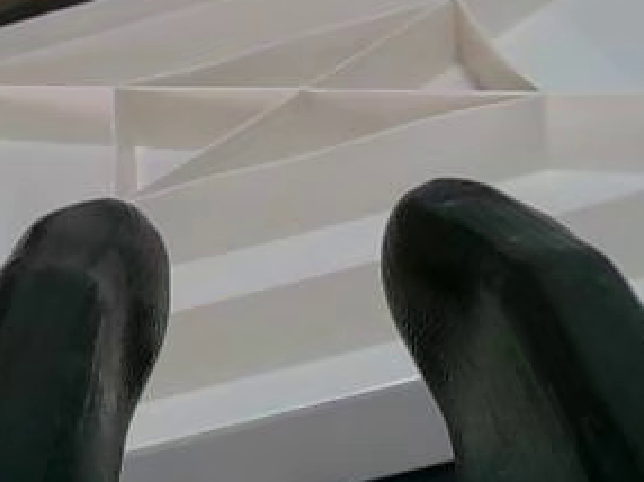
Depth of the surface at (16, 420) from the viewer? Answer: 0.062 m.
Tell me the distance from the camera to the surface at (46, 154). Answer: 0.346 m.
how about the surface at (273, 86), is it farther than 0.8 m from the camera
Yes or no? Answer: No.
Can you tell how far the surface at (521, 57) is from the camera? Answer: 0.335 m.
Give me the depth of the surface at (417, 347). Answer: 0.101 m.
In this picture, how far from the camera is the surface at (86, 147)? Answer: 0.343 m.
Depth estimate for the surface at (79, 149), please. Answer: 0.342 m.
Measure the surface at (521, 57) to the surface at (86, 147), straight line. Answer: 0.164 m.
